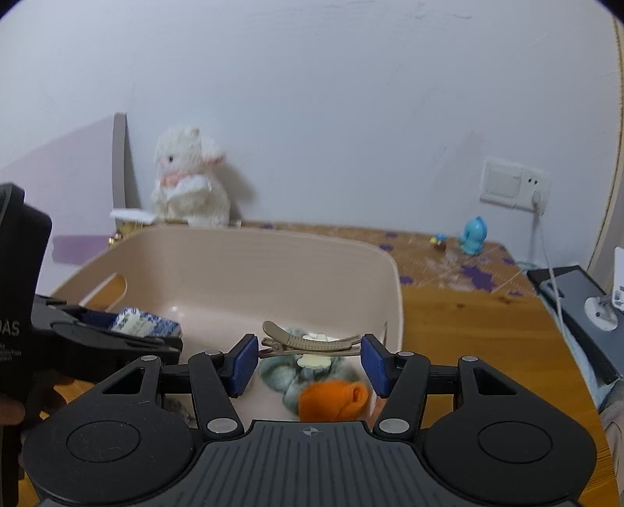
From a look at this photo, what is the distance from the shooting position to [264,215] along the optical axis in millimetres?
605

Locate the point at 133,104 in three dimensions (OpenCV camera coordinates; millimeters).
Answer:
(-412, -392, 493)

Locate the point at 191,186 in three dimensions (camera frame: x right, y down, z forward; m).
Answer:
(-0.210, -0.152, 0.460)

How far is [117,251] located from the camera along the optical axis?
27.5 centimetres

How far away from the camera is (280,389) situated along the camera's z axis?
23.7cm

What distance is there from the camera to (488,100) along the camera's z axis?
1.301 ft

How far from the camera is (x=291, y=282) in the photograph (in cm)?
29.7

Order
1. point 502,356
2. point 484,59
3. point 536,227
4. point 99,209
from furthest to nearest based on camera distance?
1. point 99,209
2. point 536,227
3. point 484,59
4. point 502,356

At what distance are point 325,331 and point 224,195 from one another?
365 mm

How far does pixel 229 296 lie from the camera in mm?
330

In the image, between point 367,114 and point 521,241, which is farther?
point 521,241

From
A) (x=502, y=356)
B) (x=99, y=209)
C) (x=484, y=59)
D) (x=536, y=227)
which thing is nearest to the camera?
(x=502, y=356)

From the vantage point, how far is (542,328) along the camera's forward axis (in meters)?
0.313

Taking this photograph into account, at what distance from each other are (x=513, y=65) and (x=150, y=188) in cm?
83.9

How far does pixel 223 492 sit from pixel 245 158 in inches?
23.05

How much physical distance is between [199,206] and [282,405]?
1.260 ft

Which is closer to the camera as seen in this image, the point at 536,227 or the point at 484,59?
the point at 484,59

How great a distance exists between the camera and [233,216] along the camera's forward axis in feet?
2.026

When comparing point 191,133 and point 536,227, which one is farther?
point 536,227

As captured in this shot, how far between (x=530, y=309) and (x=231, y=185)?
603mm

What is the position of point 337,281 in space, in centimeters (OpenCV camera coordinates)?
(2.5, 0.7, 28.0)

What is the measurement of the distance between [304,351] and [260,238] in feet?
0.534

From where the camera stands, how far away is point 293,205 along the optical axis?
0.583m
